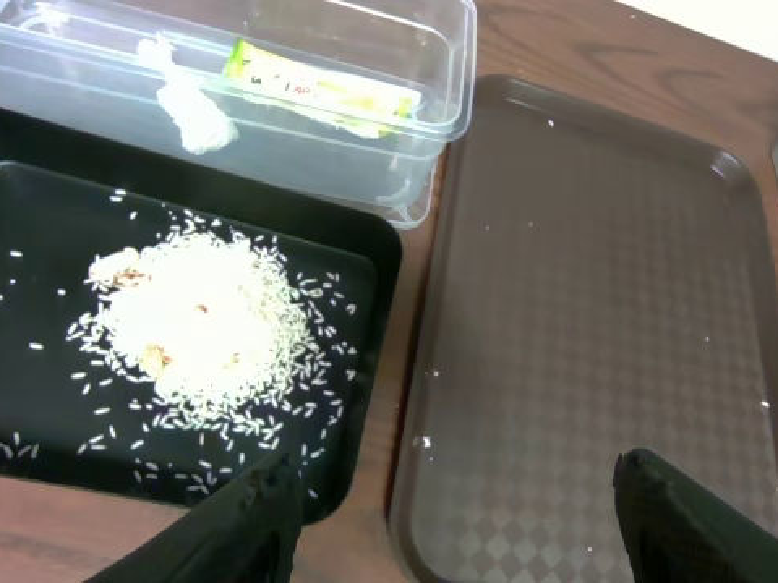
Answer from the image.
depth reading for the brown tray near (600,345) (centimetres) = 39.4
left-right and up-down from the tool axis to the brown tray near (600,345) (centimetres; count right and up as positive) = [+10.9, -13.7]
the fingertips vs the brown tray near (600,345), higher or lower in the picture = lower
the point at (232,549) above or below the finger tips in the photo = below
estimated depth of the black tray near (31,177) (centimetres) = 32.8
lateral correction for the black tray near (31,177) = left
